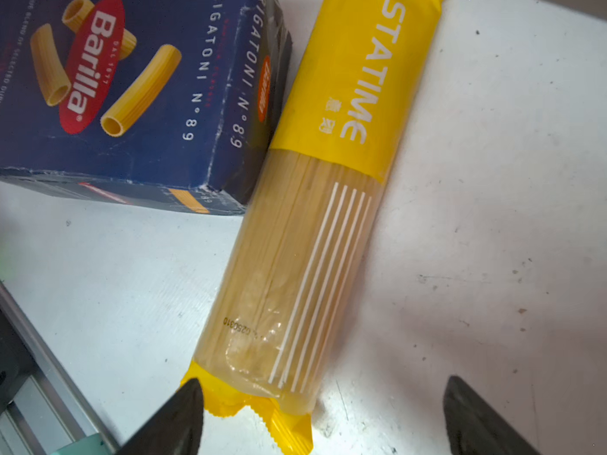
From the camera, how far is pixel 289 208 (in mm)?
172

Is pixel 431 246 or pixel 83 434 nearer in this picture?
pixel 431 246

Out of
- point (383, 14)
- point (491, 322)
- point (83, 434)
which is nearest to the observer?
point (491, 322)

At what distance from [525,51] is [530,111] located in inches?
1.65

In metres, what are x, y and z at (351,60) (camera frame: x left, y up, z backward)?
(-0.030, 0.099, -0.183)

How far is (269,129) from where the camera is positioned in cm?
19.0

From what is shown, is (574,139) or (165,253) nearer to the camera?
(574,139)

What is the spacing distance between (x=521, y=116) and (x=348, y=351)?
0.177 m

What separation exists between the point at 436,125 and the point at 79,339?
29.8 cm

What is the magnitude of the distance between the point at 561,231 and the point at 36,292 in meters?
0.382

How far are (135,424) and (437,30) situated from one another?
1.094 feet

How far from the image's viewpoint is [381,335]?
17.1cm

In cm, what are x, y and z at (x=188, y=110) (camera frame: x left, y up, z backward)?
(6.3, 6.0, -16.3)

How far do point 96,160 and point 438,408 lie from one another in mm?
231

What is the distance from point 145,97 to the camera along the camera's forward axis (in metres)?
0.172

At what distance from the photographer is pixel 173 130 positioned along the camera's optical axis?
16.2 centimetres

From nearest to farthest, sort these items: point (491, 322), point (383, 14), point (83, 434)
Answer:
point (491, 322)
point (383, 14)
point (83, 434)

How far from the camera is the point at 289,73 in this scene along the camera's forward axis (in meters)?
0.230

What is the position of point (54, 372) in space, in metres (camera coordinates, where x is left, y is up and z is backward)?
(0.187, -0.103, -0.229)

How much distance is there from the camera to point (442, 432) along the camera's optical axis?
0.501 feet

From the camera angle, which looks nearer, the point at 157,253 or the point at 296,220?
the point at 296,220

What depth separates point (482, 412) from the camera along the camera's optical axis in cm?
7.2

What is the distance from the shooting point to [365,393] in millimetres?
167
